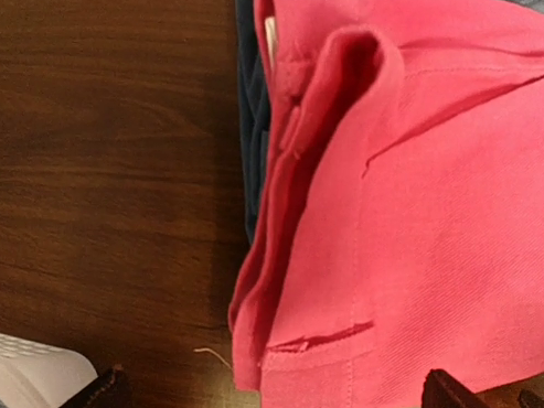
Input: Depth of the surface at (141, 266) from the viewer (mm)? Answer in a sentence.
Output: Measured from the camera, the surface at (141, 266) is 189 mm away.
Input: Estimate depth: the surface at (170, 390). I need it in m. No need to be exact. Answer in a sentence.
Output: From where the picture was taken, the surface at (170, 390) is about 0.19 m away.
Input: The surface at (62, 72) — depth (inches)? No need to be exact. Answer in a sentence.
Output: Relative to the camera, the surface at (62, 72) sits at a depth of 8 in.
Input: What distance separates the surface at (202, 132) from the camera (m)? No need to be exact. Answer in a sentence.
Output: From the lens, the surface at (202, 132) is about 0.19 m away.
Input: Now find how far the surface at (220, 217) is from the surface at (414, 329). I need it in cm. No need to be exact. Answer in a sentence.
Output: Measured in 3D, the distance from the surface at (414, 329) to the surface at (220, 217) is 11 cm.
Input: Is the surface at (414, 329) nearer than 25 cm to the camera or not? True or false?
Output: true
